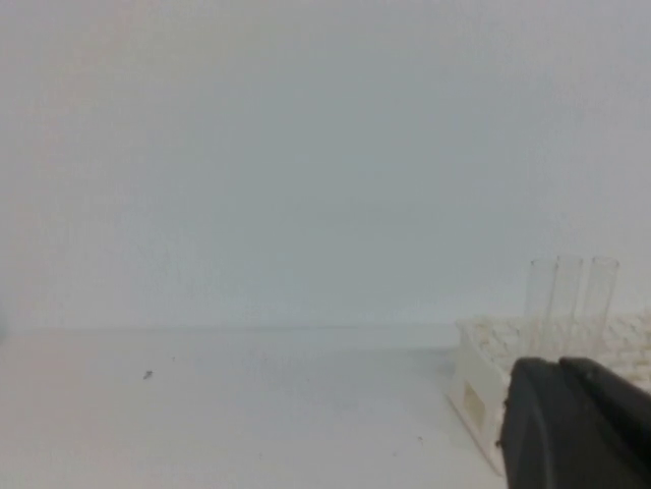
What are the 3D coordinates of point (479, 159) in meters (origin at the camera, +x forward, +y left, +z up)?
(0.569, -0.139, 0.082)

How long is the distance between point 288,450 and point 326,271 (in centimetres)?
19.7

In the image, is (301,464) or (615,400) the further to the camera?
(301,464)

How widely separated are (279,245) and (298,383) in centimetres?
13.0

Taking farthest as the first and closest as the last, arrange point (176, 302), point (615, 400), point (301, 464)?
point (176, 302), point (301, 464), point (615, 400)

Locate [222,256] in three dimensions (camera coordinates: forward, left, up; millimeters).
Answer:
(560, 96, -6)

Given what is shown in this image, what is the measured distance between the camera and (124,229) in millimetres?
537

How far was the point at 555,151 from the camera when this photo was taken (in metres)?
0.577

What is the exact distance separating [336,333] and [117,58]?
0.304m

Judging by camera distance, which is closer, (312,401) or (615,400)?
(615,400)

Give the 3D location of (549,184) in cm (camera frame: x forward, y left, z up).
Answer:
(58.7, -20.9, 6.0)

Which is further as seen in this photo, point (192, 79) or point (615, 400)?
point (192, 79)

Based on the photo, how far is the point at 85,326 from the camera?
567mm

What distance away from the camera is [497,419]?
0.409m

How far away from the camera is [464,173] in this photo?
0.572m

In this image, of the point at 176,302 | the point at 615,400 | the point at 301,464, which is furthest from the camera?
the point at 176,302

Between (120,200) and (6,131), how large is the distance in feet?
0.326

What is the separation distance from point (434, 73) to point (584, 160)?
170 millimetres

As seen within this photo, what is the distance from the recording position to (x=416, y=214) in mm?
578

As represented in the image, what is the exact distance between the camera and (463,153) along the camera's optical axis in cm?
56.5

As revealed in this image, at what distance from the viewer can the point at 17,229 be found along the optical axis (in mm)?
522

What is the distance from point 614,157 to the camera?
587mm

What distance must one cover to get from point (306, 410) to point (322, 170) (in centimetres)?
20.7
